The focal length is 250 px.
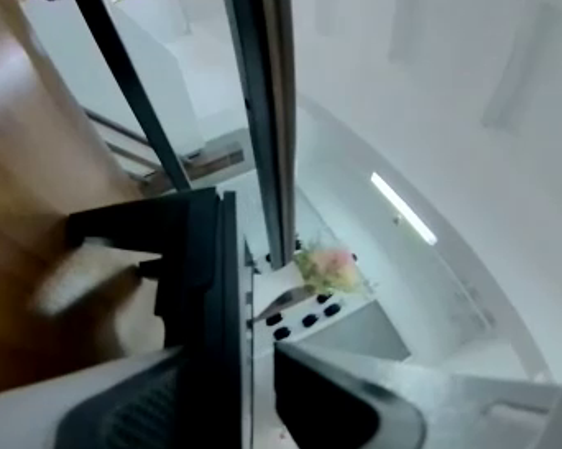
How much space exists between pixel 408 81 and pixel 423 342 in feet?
12.11

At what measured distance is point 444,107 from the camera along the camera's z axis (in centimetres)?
257.6

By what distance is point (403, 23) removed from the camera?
2.85m

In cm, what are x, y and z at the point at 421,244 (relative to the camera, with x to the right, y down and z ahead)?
(225.5, 31.0, 384.8)

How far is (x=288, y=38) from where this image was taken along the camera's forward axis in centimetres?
33.7

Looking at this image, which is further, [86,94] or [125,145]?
[125,145]

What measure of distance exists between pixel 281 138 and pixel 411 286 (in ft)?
13.26

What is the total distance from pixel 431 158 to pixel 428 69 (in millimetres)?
1742

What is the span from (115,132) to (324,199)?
3653 mm

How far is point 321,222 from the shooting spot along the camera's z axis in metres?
4.45

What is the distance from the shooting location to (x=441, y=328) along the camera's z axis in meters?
3.48

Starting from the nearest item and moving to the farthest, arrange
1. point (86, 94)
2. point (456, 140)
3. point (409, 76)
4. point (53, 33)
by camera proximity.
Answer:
1. point (53, 33)
2. point (86, 94)
3. point (456, 140)
4. point (409, 76)

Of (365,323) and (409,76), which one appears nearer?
(409,76)

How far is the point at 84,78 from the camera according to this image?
3.866 feet

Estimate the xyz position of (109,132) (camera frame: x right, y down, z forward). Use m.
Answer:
(-1.247, -0.701, 1.494)

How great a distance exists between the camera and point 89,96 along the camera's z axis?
1.27m

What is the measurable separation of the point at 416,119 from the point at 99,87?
2998 mm

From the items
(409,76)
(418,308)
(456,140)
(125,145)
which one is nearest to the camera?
(125,145)

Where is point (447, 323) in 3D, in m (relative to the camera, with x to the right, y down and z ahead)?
(2.616, 1.486, 3.470)

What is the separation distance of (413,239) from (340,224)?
1.21 m

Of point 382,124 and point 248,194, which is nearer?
point 382,124

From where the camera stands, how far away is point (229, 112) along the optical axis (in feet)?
11.50

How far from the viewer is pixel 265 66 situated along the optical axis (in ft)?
1.19
